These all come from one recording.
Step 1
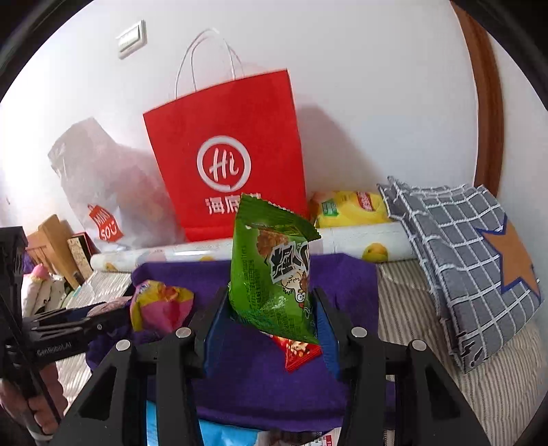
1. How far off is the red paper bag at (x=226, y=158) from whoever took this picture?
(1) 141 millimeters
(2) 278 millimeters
(2) 278 millimeters
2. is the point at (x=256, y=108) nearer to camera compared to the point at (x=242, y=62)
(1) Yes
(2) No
(1) Yes
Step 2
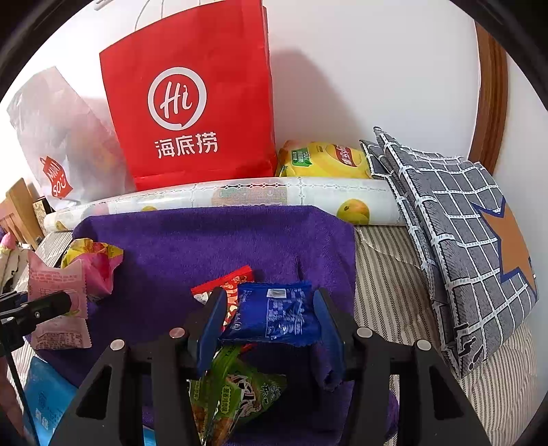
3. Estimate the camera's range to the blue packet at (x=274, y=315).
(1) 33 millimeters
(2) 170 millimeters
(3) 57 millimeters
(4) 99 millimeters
(4) 99 millimeters
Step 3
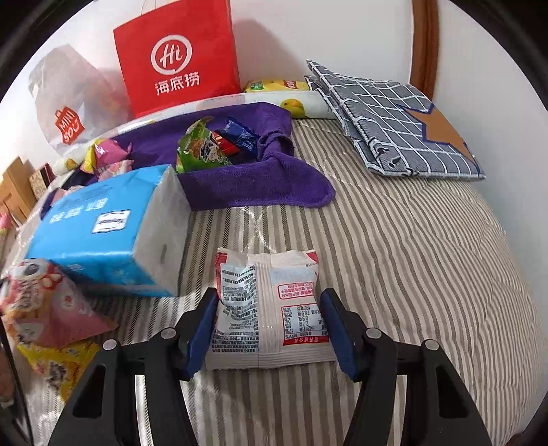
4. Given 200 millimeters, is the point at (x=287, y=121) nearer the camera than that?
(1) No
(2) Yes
(1) No
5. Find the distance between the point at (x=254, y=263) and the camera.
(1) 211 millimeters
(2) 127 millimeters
(2) 127 millimeters
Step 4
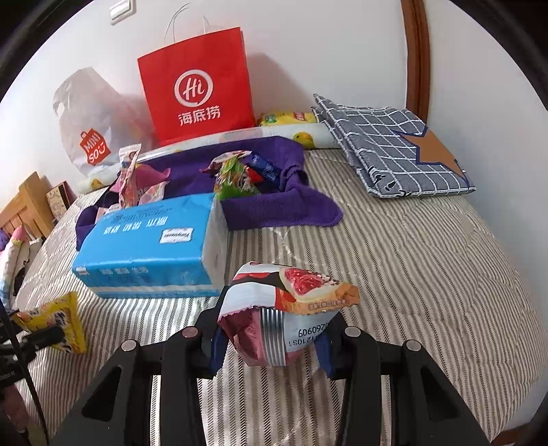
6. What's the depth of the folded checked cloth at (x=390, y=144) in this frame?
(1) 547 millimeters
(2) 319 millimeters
(2) 319 millimeters
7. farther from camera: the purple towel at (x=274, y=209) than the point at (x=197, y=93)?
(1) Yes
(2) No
(2) No
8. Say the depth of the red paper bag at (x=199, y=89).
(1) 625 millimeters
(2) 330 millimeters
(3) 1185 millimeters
(2) 330 millimeters
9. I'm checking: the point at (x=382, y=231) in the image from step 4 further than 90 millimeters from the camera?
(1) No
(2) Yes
(2) Yes
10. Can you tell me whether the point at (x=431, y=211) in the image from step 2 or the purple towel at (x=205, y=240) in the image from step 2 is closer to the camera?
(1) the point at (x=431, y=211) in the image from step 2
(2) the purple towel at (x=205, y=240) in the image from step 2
(1) the point at (x=431, y=211) in the image from step 2
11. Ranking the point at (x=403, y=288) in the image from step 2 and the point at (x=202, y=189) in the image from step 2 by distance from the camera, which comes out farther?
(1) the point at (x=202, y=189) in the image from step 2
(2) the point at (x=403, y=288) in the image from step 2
(1) the point at (x=202, y=189) in the image from step 2
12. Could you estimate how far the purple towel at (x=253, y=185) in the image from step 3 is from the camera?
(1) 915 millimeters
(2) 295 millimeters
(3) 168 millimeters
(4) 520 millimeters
(3) 168 millimeters
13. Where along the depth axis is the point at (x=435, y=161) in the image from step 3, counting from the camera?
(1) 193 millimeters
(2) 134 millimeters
(1) 193 millimeters
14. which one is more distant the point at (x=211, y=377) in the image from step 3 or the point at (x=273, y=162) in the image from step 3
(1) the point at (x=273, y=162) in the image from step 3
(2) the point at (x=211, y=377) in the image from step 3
(1) the point at (x=273, y=162) in the image from step 3
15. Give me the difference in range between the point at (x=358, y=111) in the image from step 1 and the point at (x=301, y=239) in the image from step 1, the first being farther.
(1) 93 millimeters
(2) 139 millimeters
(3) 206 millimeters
(3) 206 millimeters
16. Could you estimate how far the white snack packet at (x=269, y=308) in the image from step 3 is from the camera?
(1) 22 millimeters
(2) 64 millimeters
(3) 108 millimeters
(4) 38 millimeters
(3) 108 millimeters
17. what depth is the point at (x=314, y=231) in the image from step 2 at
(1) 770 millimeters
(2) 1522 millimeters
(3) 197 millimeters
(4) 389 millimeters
(3) 197 millimeters
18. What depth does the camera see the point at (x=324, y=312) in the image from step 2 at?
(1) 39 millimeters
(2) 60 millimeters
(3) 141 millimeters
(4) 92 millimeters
(4) 92 millimeters
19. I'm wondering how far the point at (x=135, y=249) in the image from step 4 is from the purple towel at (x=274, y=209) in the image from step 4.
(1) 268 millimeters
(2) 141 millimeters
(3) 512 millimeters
(2) 141 millimeters
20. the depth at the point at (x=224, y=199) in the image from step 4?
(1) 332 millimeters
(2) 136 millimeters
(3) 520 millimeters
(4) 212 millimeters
(4) 212 millimeters
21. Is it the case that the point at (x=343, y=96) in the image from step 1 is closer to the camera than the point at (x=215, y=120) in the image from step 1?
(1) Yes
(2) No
(2) No
